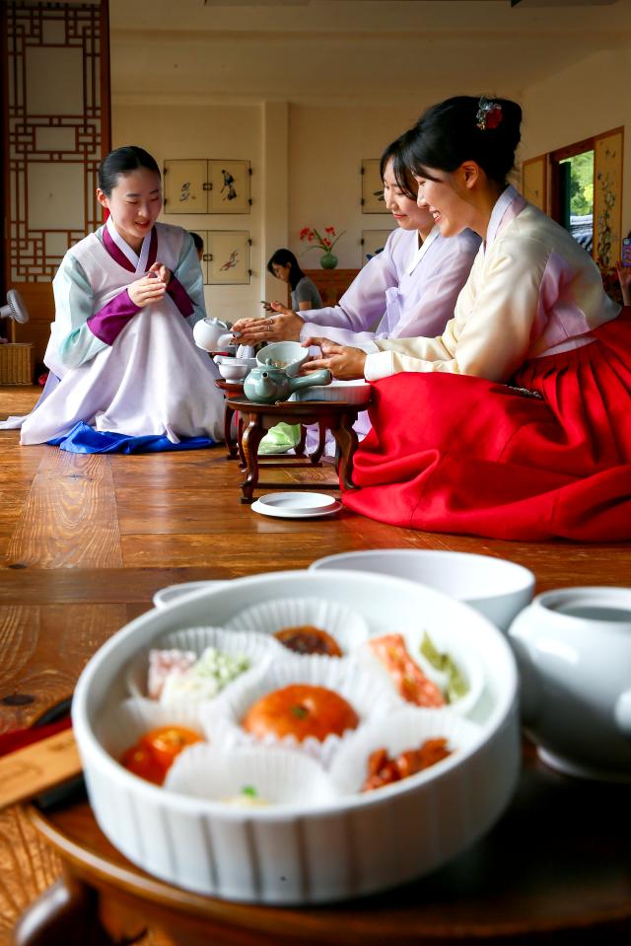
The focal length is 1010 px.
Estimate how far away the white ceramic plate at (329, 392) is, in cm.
308.0
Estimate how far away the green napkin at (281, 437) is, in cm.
438.7
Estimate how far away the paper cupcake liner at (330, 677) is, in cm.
61.2
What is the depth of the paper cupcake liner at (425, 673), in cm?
63.7
